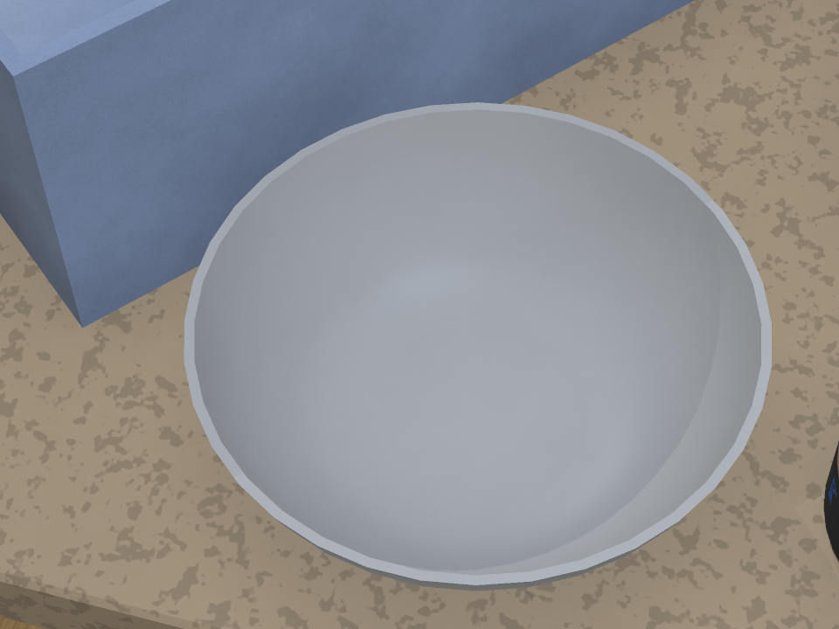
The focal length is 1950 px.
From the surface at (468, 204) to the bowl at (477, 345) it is 0.05 metres.
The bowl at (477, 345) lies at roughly 0.62 metres from the camera.
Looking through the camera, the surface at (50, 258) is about 0.62 metres away.
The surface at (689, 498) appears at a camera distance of 0.53 metres.
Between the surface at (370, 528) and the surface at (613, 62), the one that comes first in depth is the surface at (370, 528).
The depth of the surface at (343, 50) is 0.61 metres.
